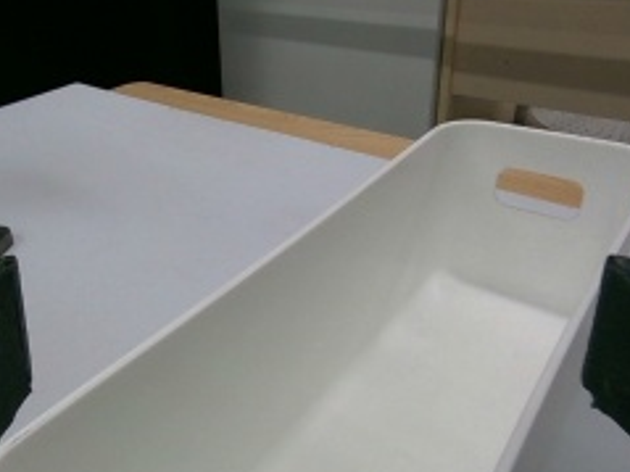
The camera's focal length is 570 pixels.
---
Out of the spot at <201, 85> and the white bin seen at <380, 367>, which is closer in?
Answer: the white bin seen at <380, 367>
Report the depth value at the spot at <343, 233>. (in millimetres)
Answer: about 236 mm
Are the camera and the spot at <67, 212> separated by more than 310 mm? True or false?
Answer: true
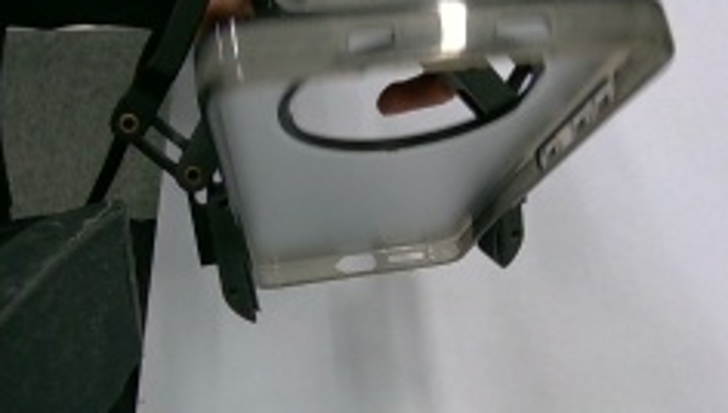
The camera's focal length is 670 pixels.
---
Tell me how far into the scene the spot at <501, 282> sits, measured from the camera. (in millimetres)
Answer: about 305 mm
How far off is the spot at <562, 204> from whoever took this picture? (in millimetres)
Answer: about 335 mm
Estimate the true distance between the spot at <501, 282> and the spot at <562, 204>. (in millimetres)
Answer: about 60 mm
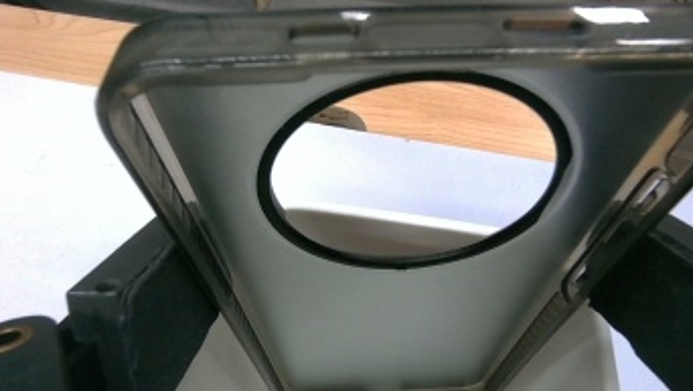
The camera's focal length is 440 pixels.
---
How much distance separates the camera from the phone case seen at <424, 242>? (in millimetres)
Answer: about 121 mm
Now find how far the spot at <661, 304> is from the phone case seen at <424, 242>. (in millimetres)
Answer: about 59 mm
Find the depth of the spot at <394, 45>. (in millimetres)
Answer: about 46 mm
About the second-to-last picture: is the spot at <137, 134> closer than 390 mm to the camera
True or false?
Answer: true
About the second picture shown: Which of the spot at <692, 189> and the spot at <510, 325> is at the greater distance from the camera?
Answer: the spot at <692, 189>
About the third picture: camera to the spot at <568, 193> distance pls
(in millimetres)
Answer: about 64 mm
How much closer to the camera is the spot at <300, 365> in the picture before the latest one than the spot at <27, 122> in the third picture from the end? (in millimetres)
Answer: 336 mm
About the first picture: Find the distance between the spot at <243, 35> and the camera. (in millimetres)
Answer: about 1790 mm
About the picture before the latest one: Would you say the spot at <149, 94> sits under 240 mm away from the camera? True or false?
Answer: true
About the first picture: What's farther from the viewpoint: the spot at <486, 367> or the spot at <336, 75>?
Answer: the spot at <336, 75>
